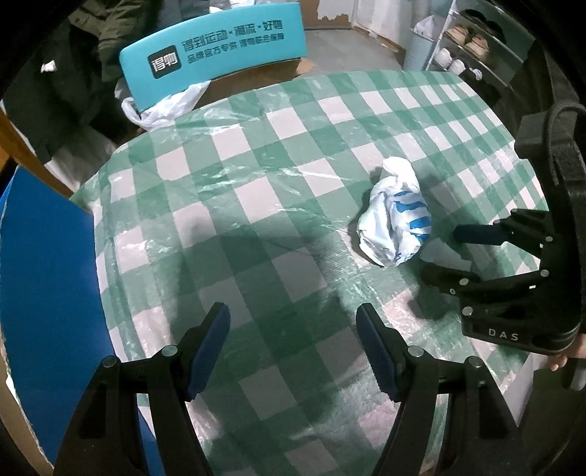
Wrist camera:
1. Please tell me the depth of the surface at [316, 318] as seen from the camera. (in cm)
15.4 cm
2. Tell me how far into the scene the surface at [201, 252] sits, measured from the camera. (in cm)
16.0 cm
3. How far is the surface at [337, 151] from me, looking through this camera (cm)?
19.8 cm
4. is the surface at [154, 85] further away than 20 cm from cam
yes
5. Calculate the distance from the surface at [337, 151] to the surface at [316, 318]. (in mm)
151 mm
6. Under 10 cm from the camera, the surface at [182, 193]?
no
